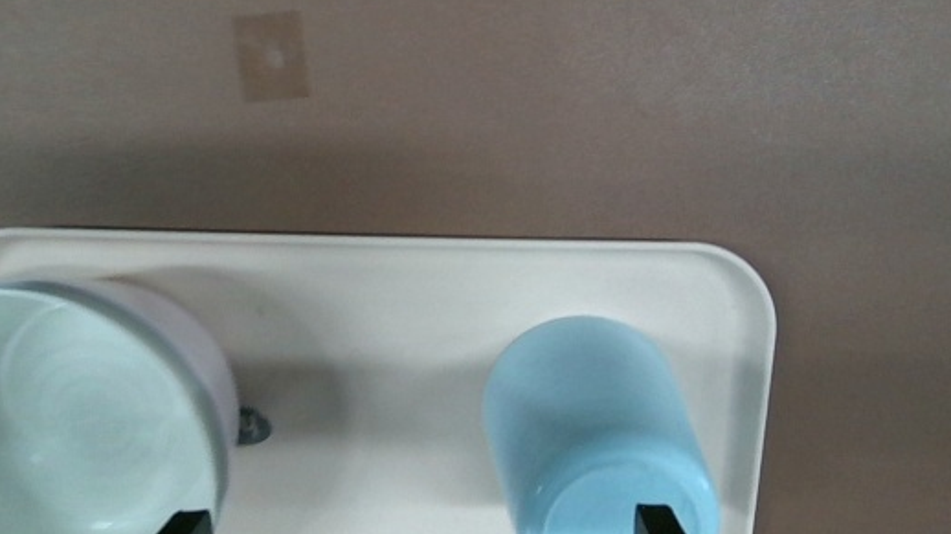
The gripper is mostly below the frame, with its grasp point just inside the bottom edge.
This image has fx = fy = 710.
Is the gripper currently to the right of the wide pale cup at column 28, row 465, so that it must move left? yes
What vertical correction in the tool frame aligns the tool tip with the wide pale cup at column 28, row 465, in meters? 0.023 m down.
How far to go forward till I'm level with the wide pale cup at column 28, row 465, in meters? Approx. 0.090 m.
